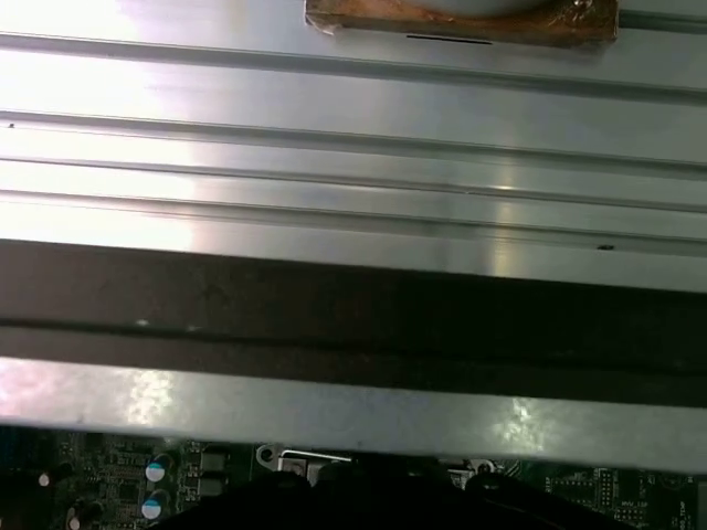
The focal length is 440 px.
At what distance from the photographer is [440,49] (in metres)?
0.23

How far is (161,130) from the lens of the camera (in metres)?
0.22

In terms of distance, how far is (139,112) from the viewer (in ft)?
0.72

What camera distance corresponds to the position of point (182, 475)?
18.5cm

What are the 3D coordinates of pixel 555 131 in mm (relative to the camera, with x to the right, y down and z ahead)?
(105, -71, 224)

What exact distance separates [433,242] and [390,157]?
4.9 centimetres

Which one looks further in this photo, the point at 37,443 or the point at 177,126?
the point at 177,126

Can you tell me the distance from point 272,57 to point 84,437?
199mm

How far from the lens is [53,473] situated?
179mm

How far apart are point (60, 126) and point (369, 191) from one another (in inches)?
6.36

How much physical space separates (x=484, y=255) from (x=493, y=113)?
73 millimetres

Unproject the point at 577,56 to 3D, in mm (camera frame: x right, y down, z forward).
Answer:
(118, -112, 227)

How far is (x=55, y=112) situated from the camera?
220 mm

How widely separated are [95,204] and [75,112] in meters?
0.05

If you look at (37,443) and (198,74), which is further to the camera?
(198,74)

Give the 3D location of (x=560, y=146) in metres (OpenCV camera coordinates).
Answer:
(0.108, -0.064, 0.224)

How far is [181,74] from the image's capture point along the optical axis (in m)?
0.22

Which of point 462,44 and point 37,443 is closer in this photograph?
point 37,443

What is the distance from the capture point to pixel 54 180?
220 mm

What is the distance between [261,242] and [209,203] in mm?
33

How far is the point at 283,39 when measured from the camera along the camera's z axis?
22.3cm
